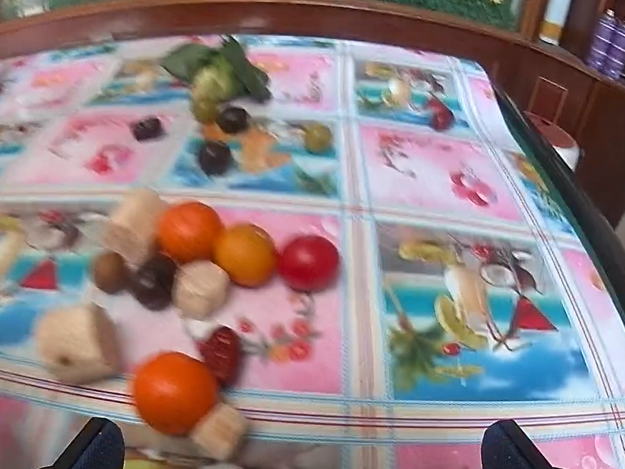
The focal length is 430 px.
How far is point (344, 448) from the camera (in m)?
0.170
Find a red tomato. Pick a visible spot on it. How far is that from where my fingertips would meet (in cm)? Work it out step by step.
Where the fingertips would meet: at (303, 414), depth ~ 12.9 cm
Red tomato: at (309, 258), depth ~ 21.2 cm
Forward = object depth - fingertip depth = 21.2 - 12.9 = 8.3 cm
Right of the fingertips ~ 0.3 cm
Down from the fingertips ~ -5.6 cm
Straight-line distance = sqrt(forward**2 + right**2 + down**2) = sqrt(8.3**2 + 0.3**2 + (-5.6)**2) = 10.0 cm
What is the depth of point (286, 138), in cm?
34.2
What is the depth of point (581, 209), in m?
0.307
